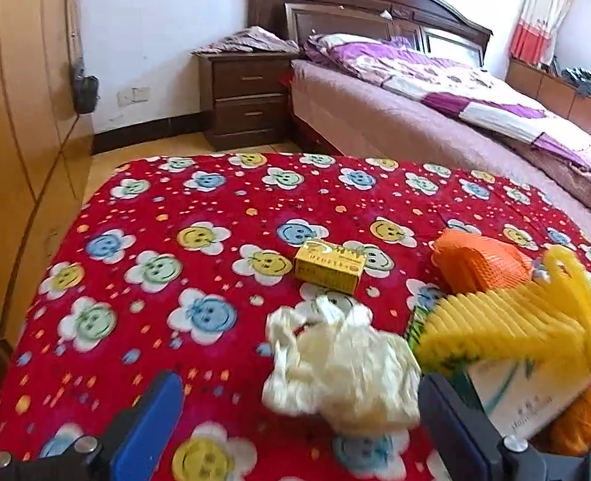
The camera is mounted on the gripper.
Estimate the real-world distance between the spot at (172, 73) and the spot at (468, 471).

200 cm

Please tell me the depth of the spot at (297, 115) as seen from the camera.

162 cm

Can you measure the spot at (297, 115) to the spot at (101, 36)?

115 cm

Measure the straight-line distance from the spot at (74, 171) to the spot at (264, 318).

128 cm

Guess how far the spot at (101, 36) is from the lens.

132 cm

